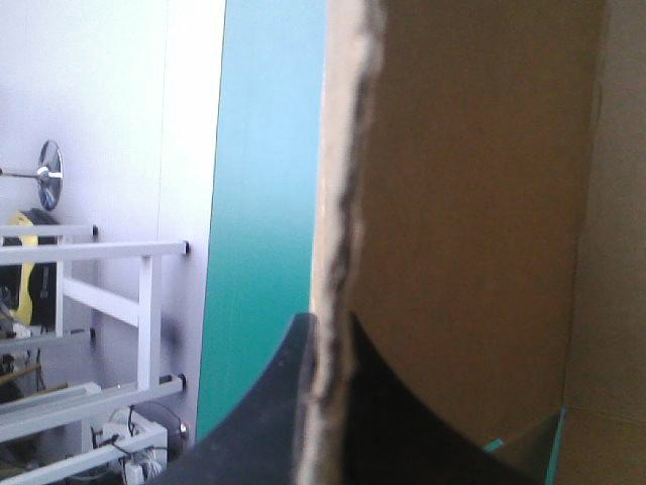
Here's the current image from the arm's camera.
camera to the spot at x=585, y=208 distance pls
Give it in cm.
27.5 cm
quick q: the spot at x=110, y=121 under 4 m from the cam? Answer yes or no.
Yes
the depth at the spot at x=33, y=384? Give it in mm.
3169 mm
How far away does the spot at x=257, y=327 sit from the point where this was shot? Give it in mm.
481 mm
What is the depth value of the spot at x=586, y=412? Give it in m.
0.273 m
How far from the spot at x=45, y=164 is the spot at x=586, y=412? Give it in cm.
341.6 cm
